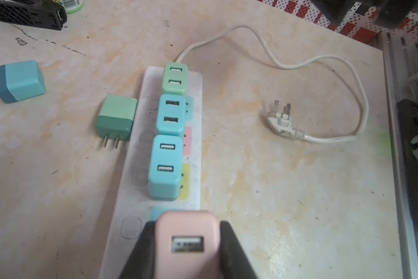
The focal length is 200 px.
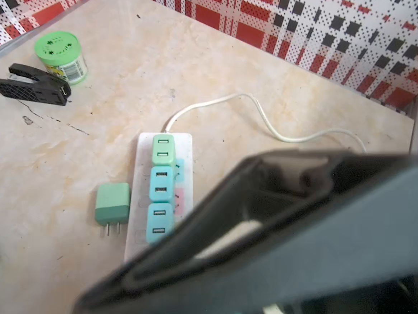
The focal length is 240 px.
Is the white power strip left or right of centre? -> left
